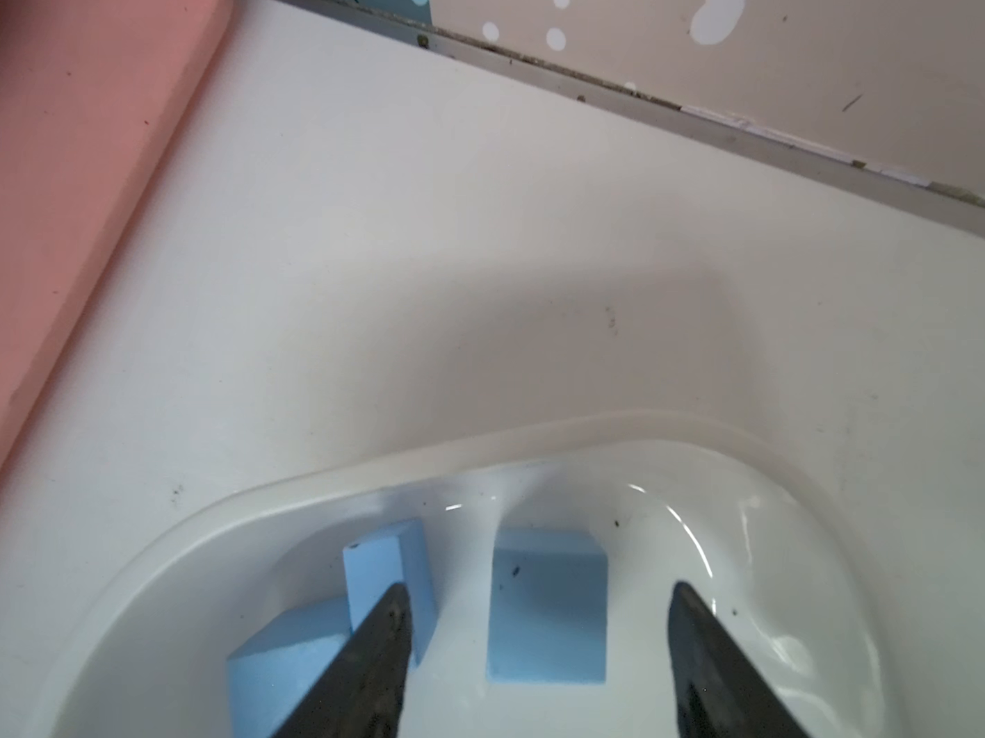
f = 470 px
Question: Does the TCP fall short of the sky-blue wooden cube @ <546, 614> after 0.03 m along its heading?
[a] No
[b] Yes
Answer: a

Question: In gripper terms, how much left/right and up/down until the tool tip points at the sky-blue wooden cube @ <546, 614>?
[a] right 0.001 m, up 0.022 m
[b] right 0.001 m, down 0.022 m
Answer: b

